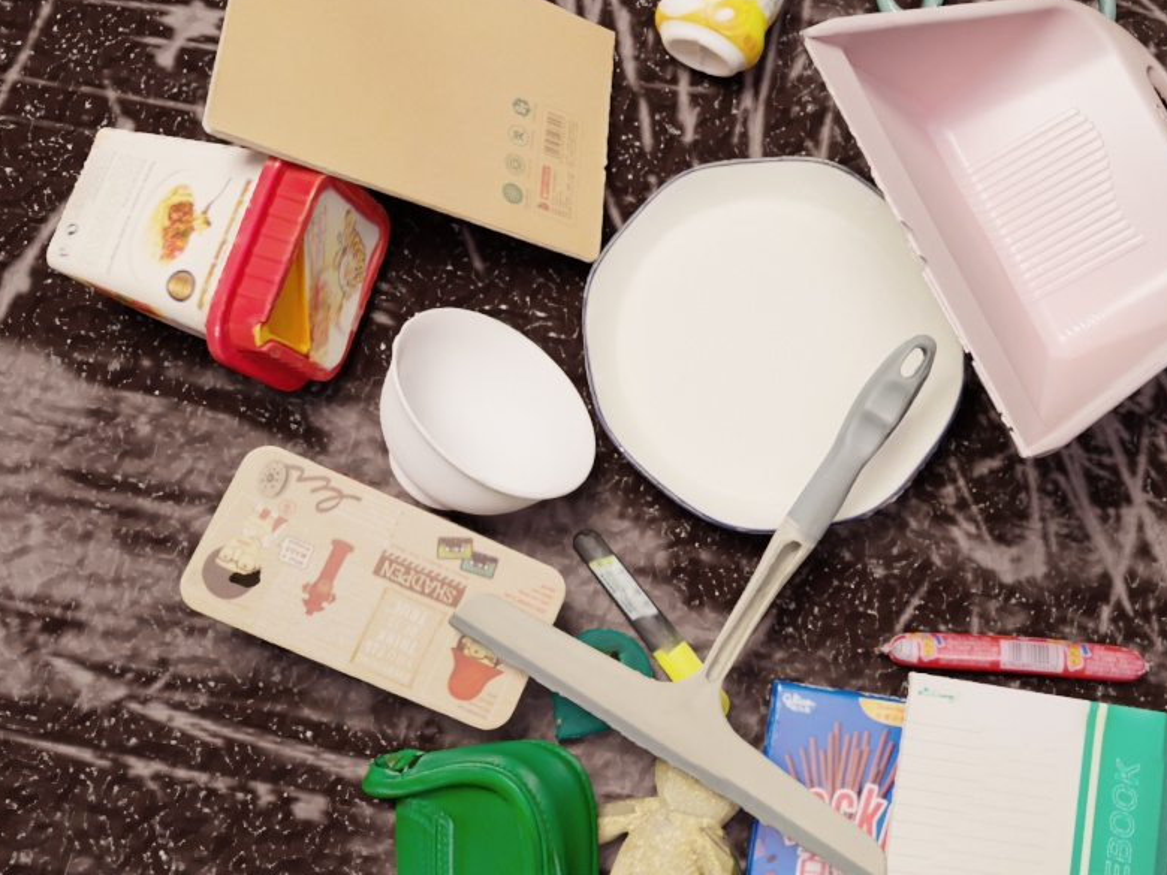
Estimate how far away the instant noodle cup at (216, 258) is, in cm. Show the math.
Edges: (71, 191), (362, 314)
Physical span: about 15.9 cm
Span in the image = sqrt((362 - 71)^2 + (314 - 191)^2) = 316 px
Focal length: about 1370 px
Depth = focal length * physical span / span in the image = 1370 * 15.9 / 316 = 68.9 cm
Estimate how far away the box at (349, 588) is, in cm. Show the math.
Edges: (200, 537), (526, 678)
Physical span: about 17.8 cm
Span in the image = sqrt((526 - 200)^2 + (678 - 537)^2) = 355 px
Depth = focal length * physical span / span in the image = 1370 * 17.8 / 355 = 68.7 cm
